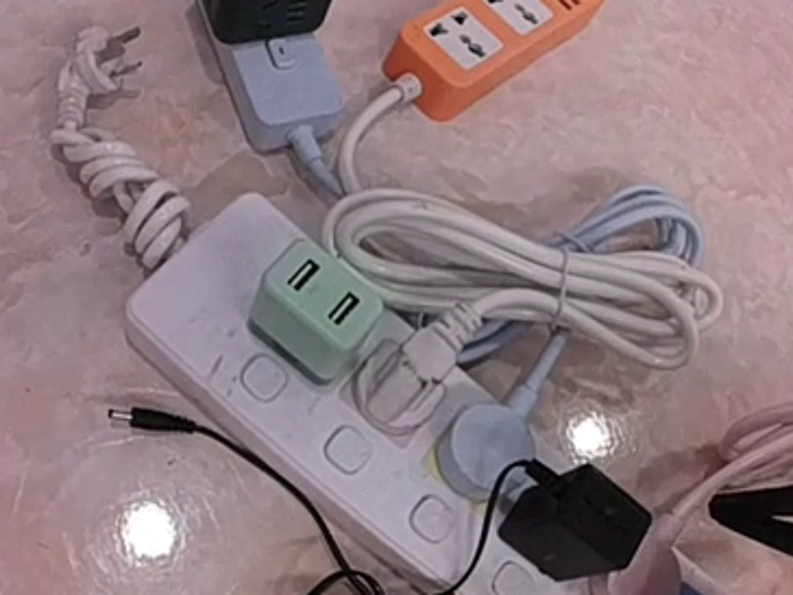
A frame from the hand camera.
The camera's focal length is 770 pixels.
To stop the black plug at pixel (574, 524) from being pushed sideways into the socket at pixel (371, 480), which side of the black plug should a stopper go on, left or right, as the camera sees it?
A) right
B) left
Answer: B)
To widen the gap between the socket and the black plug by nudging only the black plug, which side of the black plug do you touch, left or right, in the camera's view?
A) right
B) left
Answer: B)
